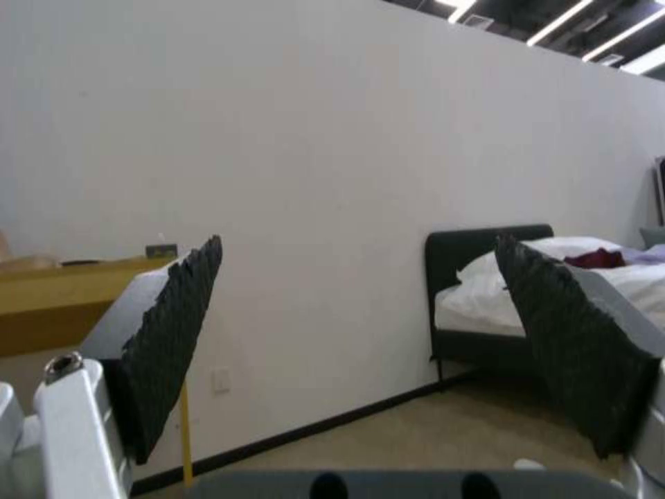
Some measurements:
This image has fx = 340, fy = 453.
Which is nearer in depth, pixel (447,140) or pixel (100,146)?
Pixel (100,146).
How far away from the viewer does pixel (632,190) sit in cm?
339 cm.
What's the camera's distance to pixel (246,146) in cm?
180 cm.
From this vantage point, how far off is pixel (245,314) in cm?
175 cm.
